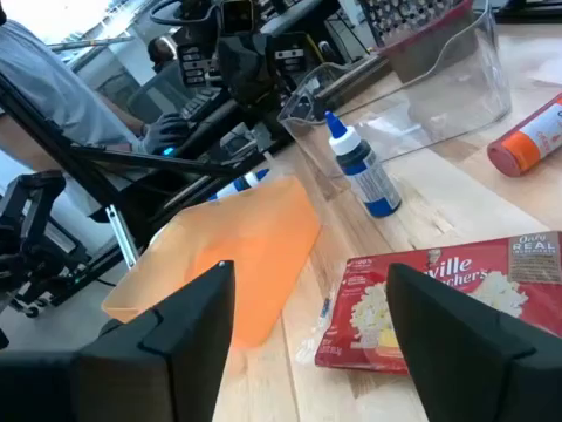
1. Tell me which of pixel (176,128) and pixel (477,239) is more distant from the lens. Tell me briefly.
Pixel (176,128) is further away.
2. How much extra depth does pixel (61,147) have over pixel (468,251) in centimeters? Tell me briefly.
42.9 centimeters more distance.
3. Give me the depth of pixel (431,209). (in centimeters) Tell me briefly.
36.2 centimeters from the camera.
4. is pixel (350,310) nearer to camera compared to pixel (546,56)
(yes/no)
yes
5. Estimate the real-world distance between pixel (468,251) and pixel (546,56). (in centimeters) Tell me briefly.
Close to 31.3 centimeters.
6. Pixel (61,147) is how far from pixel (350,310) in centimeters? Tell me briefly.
Roughly 64.6 centimeters.
